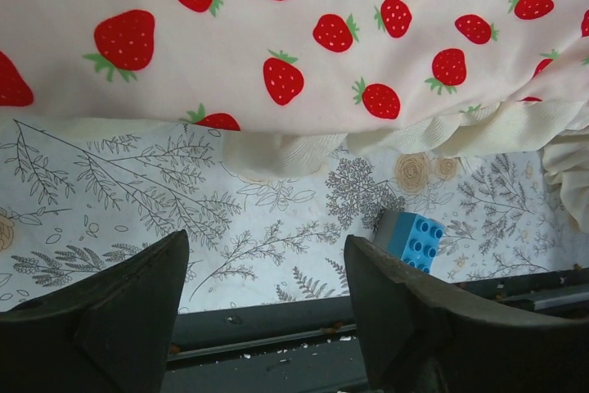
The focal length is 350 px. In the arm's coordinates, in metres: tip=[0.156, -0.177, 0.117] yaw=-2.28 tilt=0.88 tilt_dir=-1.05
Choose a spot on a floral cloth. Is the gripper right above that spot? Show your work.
Floral cloth: pixel (47, 206)
Spot straight below the gripper: (209, 218)
Error right in the picture ≈ -0.101 m
Error up in the picture ≈ 0.010 m
Picture right, in the arm's axes = (cos(yaw), sin(yaw)) = (cos(-2.28), sin(-2.28)) = (-0.651, -0.759)
Picture up, in the arm's axes = (-sin(yaw), cos(yaw)) = (0.759, -0.651)
Move = error right · picture right + error up · picture up = -0.101 · (-0.651, -0.759) + 0.010 · (0.759, -0.651) = (0.073, 0.070) m
Goal = tip + move = (0.156, -0.177) + (0.073, 0.070) = (0.229, -0.107) m
Length of the move = √(0.073² + 0.070²) = 0.101 m
Lined up (within 0.02 m)? 0.101 ≥ 0.02, so no
